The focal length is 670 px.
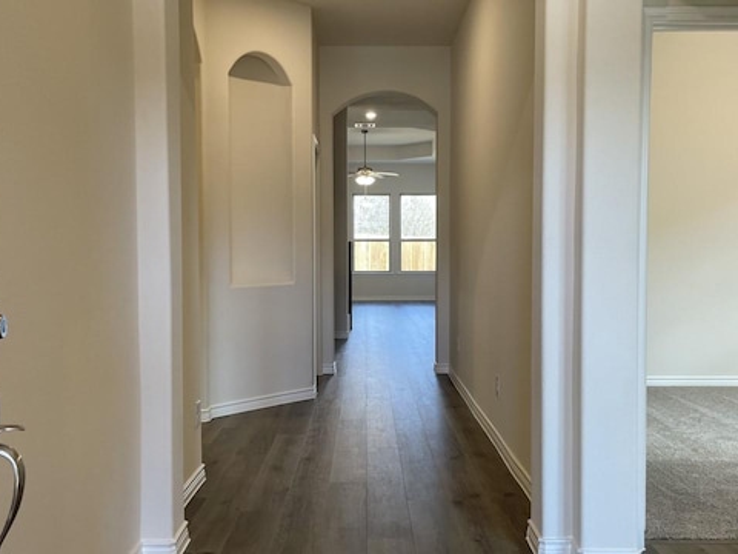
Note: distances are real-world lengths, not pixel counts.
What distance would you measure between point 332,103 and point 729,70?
3.46 m

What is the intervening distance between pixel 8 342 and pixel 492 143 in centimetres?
328

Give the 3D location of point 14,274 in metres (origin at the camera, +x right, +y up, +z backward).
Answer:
(-0.80, 0.01, -1.52)

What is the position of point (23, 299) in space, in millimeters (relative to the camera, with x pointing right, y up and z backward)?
(-809, -52, -1571)

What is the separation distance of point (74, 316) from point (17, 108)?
604 mm

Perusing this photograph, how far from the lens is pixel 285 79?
5291 millimetres

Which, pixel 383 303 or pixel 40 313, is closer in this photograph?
pixel 40 313

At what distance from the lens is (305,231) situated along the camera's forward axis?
5.44 m

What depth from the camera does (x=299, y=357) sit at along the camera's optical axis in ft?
17.9

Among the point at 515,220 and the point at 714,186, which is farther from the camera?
the point at 714,186

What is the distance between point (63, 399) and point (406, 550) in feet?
5.14

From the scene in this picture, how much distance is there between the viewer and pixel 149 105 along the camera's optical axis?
2469 mm

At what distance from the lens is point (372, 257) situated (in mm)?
14781

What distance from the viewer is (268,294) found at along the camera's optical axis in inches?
206

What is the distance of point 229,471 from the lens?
373 cm

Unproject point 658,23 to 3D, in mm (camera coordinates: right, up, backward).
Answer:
(1113, 971, -2568)

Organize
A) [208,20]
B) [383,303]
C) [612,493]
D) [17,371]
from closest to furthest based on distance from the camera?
[17,371] < [612,493] < [208,20] < [383,303]

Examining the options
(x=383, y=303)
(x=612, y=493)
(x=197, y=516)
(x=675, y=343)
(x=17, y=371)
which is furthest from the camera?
(x=383, y=303)

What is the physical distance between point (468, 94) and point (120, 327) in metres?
3.79

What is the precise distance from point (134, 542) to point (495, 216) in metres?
2.66

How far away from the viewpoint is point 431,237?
14.7 metres

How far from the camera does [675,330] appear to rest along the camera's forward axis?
5.75 meters

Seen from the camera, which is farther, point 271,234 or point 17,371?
point 271,234
